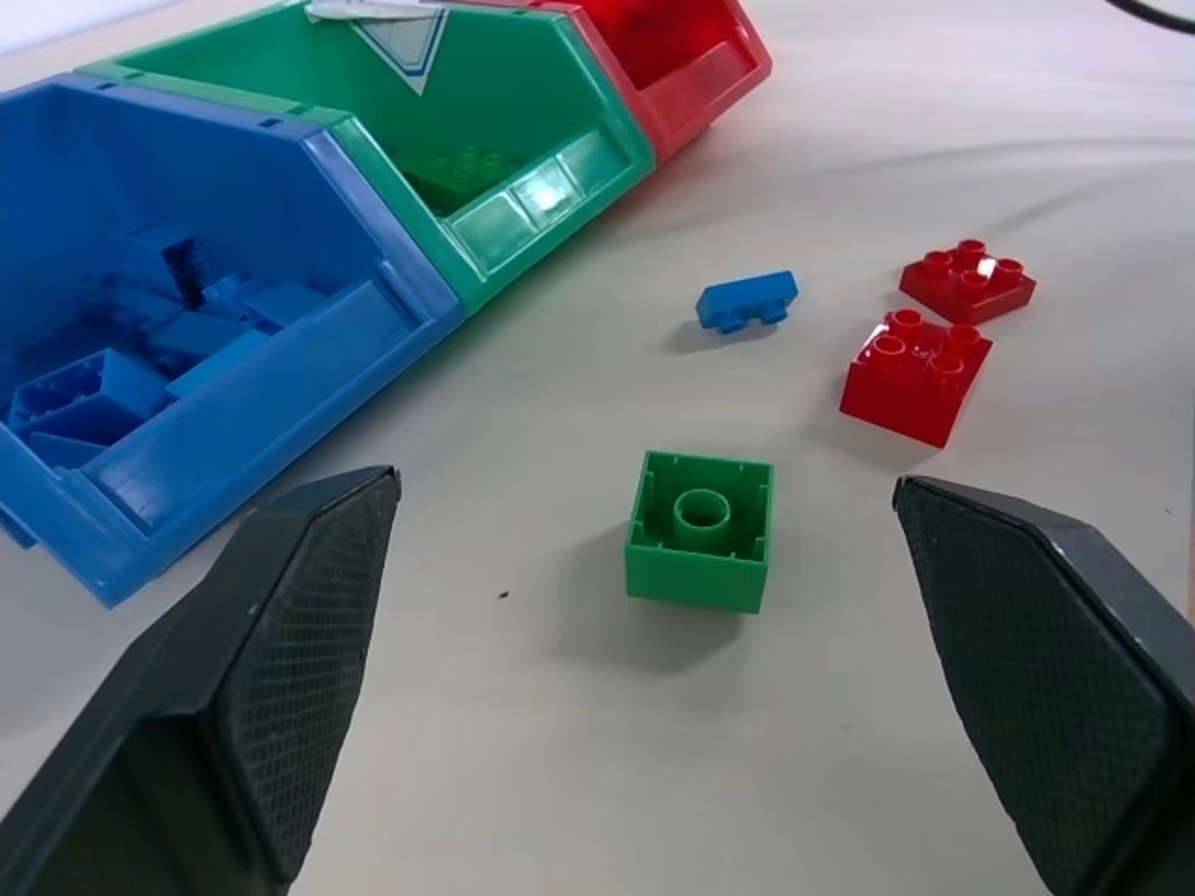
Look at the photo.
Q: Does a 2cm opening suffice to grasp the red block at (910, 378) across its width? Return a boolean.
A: false
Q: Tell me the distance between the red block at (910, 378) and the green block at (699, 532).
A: roughly 8.6cm
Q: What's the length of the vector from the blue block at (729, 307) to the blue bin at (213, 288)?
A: roughly 18.2cm
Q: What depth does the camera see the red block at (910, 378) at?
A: roughly 20.9cm
